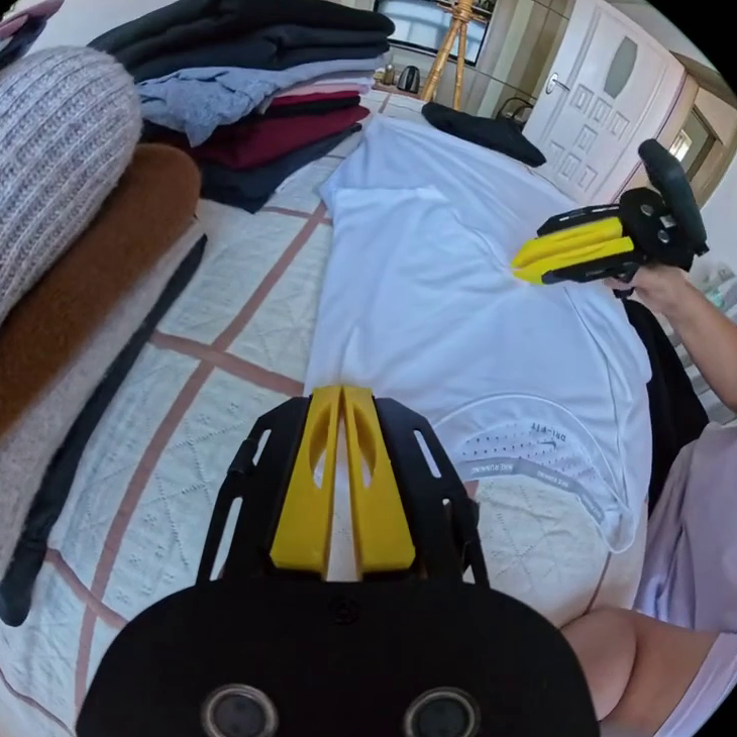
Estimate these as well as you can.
Estimate the distance between the camera and the white short-sleeve shirt at (449, 323). A rough figure will do. Write numbers in words.
Answer: two hundred forty-eight millimetres
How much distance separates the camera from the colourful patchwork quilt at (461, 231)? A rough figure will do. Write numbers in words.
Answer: colourful patchwork quilt not found
Need depth of point (546, 452) from the camera. A rough figure will do. Write numbers in words.
Answer: two hundred nine millimetres
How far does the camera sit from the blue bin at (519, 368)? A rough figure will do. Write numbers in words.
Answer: no blue bin in view
Estimate the camera's range to point (161, 567). A rough figure will do. Write numbers in words.
Answer: one hundred seventeen millimetres
